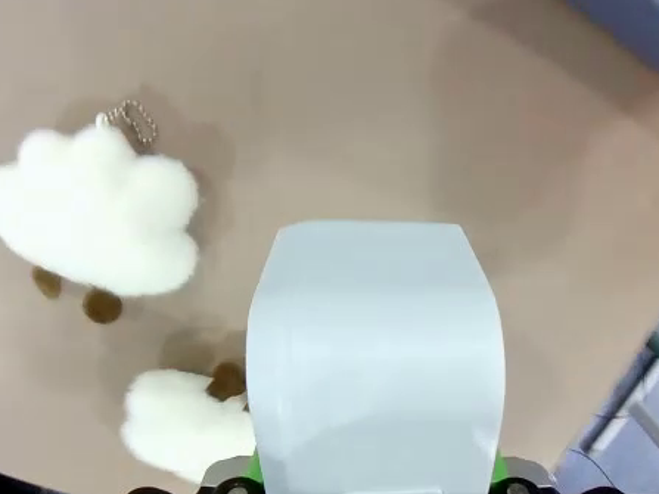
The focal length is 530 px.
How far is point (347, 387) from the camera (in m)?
0.086
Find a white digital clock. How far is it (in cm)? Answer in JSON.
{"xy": [375, 357], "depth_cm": 8.5}
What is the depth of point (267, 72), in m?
0.227
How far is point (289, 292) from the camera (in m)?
0.088
